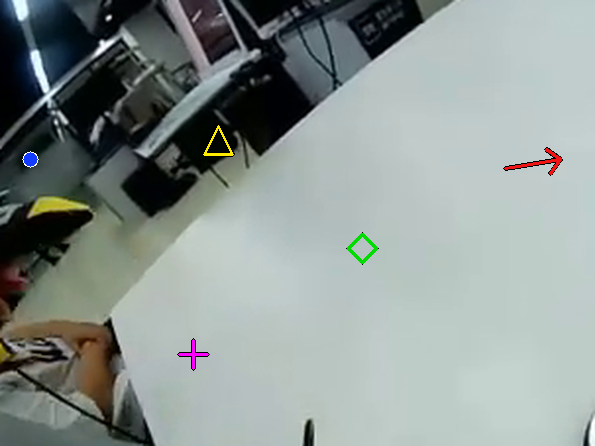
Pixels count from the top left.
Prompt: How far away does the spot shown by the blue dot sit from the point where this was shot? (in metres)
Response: approx. 4.627 metres

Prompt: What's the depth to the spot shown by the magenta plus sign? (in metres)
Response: approx. 0.312 metres

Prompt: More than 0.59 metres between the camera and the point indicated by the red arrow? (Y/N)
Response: N

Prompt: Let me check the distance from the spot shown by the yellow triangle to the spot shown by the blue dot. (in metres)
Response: approx. 2.892 metres

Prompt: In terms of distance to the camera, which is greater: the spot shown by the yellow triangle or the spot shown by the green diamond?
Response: the spot shown by the yellow triangle

